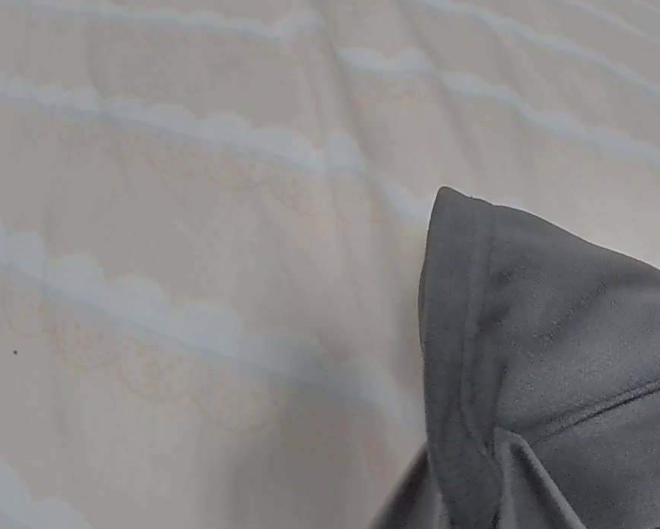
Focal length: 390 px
Question: Who's closer to the camera, pixel x=159, y=520 or pixel x=620, y=90?
Answer: Pixel x=159, y=520.

Question: Estimate the distance that separates pixel x=355, y=4 and pixel x=558, y=21.
Answer: 14 centimetres.

Question: How far away from the viewer does pixel x=503, y=70 sit?
Answer: 18 centimetres.

